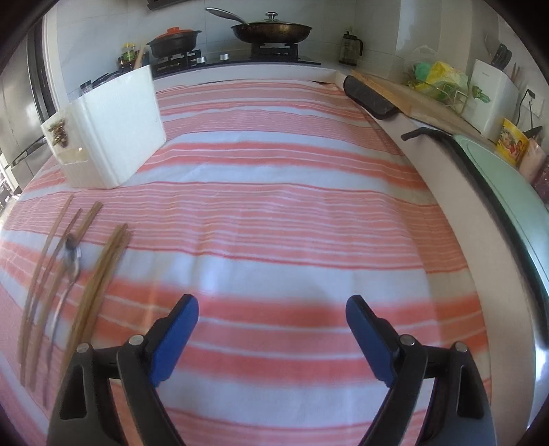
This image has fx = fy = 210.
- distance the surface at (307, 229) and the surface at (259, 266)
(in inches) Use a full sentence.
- The vector from the surface at (307, 229) to the surface at (259, 266) has a length of 1.9 inches.
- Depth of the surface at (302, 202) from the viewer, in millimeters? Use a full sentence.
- From the lens, the surface at (302, 202) is about 177 millimeters away.
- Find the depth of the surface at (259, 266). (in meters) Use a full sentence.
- The depth of the surface at (259, 266) is 0.141 meters.
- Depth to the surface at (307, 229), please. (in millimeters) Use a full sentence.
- Measured from the camera, the surface at (307, 229) is 160 millimeters away.
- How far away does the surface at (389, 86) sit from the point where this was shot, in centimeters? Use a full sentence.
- Along the camera's viewing axis, the surface at (389, 86) is 27.2 centimeters out.
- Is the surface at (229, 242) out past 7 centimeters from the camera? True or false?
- true
